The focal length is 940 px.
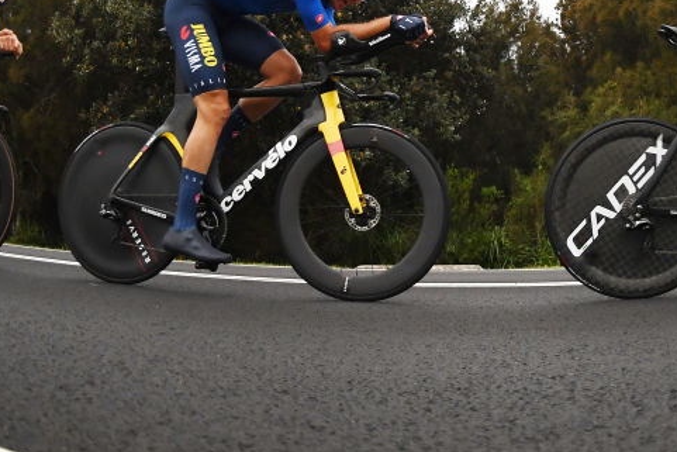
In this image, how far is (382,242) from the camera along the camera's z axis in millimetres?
4434

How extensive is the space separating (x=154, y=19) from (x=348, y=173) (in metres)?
16.7

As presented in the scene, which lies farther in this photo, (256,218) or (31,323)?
(256,218)

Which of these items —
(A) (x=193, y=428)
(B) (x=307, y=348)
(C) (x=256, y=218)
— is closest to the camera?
(A) (x=193, y=428)

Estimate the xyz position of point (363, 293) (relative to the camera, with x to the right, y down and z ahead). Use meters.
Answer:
(0.12, 0.31, 4.42)

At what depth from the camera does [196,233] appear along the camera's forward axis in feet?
15.2

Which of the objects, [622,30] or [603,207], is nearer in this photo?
[603,207]

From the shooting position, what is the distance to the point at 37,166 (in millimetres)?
28422

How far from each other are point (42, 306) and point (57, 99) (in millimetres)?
24103

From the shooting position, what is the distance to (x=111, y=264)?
5136 mm

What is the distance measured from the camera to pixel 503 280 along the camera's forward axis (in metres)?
5.52

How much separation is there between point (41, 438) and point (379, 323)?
188 cm

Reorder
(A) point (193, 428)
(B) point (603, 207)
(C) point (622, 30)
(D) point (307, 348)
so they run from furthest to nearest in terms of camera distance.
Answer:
(C) point (622, 30), (B) point (603, 207), (D) point (307, 348), (A) point (193, 428)

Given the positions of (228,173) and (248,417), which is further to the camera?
(228,173)

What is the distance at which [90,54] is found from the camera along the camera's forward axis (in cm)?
2070

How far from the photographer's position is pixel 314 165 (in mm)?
4520

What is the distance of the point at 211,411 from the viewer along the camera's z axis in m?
2.23

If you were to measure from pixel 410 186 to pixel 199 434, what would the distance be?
255cm

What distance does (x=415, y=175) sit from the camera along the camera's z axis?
14.2 ft

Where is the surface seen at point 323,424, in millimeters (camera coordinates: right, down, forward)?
(-32, 438, 2120)

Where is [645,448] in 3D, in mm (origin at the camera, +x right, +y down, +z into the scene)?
(614, 443, 1873)

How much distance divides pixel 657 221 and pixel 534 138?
3333 centimetres

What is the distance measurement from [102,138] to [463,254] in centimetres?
608
